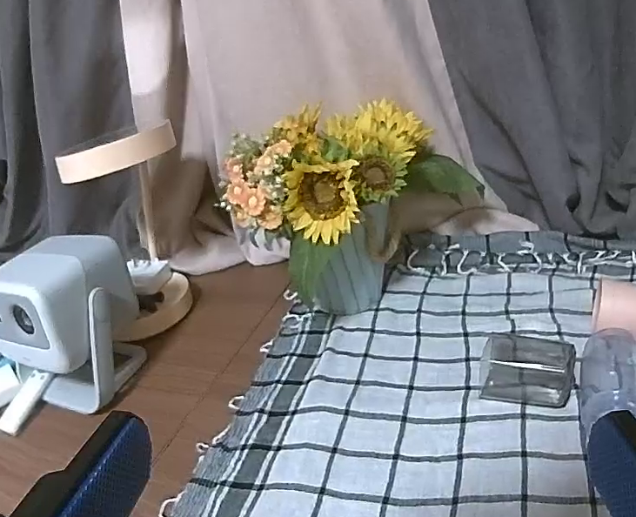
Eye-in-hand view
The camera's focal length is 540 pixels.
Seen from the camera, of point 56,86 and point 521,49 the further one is point 56,86.
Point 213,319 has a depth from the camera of 78.2 cm.
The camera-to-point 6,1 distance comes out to 77.9 cm.
